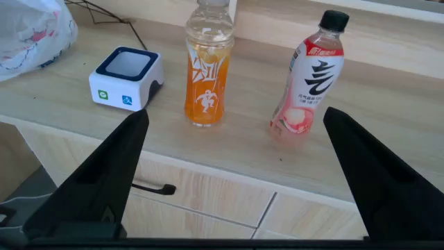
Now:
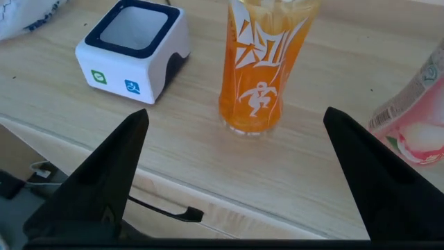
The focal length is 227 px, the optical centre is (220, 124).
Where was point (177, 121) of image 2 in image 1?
[157, 122]
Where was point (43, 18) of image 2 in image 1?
[52, 59]
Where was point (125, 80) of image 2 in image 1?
[123, 96]
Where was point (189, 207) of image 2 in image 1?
[165, 185]
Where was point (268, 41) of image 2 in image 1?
[207, 67]
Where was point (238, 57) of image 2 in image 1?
[194, 76]
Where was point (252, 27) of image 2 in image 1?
[199, 60]
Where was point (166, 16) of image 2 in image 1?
[149, 57]
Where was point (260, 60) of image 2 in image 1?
[205, 77]
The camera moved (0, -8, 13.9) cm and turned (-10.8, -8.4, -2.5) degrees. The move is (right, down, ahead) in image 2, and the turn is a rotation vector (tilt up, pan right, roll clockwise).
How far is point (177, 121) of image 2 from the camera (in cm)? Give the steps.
In image 1: (157, 122)
Lens distortion: small
With the camera's turn undone = (157, 122) rotated by (10.8, 8.4, 2.5) degrees = (192, 77)
Shift in y = 77 − 121 = -44 px
Pixels from centre = 77 − 124 = -47 px
Depth = (focal length × move down − pixels from centre × move ahead) / shift = (227 × (-8) − (-47) × 13.9) / (-44) = (-1816 − (-653.3)) / (-44) = -1162.7 / (-44) = 26.4 cm
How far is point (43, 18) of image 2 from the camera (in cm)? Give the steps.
In image 1: (52, 59)
Lens distortion: small
With the camera's turn undone = (52, 59) rotated by (10.8, 8.4, 2.5) degrees = (93, 11)
Shift in x = 93 − 43 = 50 px
Pixels from centre = 93 − 220 = -127 px
Depth = (focal length × move right − pixels from centre × move ahead) / shift = (227 × 0 − (-127) × 13.9) / 50 = (0 − (-1765.3)) / 50 = 1765.3 / 50 = 35.3 cm
